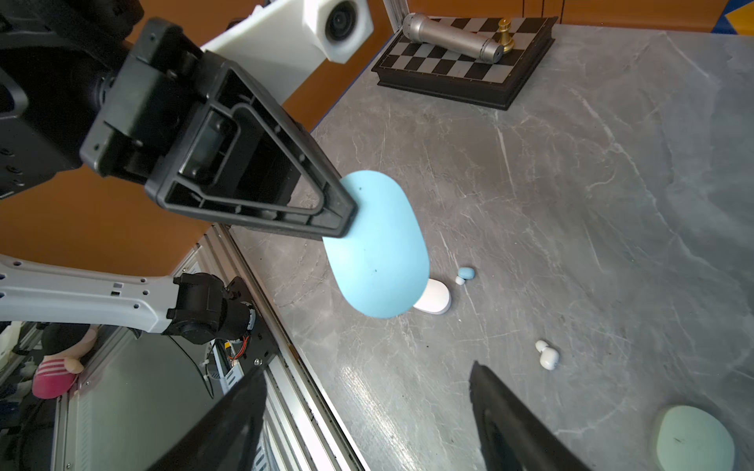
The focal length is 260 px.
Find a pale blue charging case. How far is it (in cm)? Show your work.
Location: (381, 257)
Edge pixels: (329, 260), (419, 228)
Size in the image = sqrt((419 - 329)**2 + (260 - 228)**2) = 96 px
Physical size ~ 3.9 cm
Depth = focal length * physical size / size in the image = 260 * 3.9 / 96 = 10.6 cm
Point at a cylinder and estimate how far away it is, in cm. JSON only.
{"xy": [422, 30], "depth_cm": 52.6}
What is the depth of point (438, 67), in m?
0.509
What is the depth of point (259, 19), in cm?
13.3
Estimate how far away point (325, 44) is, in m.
0.146
